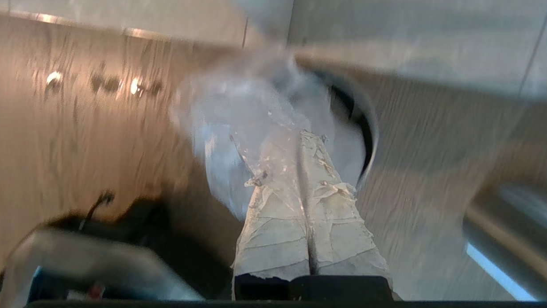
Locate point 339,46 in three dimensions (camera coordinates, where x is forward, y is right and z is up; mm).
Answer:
(633, 146, 236)

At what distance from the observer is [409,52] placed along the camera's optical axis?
0.62 metres

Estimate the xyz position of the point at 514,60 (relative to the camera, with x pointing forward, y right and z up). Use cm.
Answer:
(60.3, 50.9, 19.8)

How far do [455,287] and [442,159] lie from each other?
1.110ft

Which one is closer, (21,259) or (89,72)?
(21,259)

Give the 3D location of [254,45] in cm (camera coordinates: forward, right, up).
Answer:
(65.6, -4.3, 24.7)

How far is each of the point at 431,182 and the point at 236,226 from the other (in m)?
0.49

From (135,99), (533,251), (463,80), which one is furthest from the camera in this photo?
(135,99)

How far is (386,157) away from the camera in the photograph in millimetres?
666

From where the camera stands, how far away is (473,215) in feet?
2.14

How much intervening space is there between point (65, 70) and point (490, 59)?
100.8 cm

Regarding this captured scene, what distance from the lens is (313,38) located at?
2.089 feet

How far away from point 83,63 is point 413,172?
858 millimetres

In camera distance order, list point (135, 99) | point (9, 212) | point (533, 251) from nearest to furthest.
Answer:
point (533, 251), point (135, 99), point (9, 212)

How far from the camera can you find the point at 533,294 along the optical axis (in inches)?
20.19

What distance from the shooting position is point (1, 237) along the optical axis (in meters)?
0.88

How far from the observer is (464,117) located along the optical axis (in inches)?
24.79

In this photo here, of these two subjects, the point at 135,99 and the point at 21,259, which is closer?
the point at 21,259

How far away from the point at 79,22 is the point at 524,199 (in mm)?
1091

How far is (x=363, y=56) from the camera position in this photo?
63.0cm

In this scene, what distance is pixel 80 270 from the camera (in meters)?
0.55

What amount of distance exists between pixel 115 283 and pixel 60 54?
0.59m

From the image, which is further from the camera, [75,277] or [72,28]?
[72,28]
